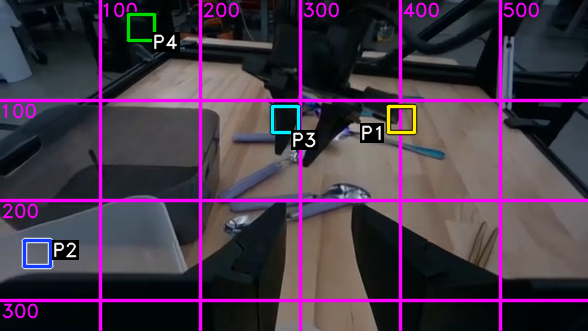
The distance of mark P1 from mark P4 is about 261.4 cm.
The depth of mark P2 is 21.4 cm.
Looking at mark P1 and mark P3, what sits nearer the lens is mark P3.
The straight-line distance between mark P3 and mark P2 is 24.3 cm.
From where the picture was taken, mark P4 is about 241.4 cm away.
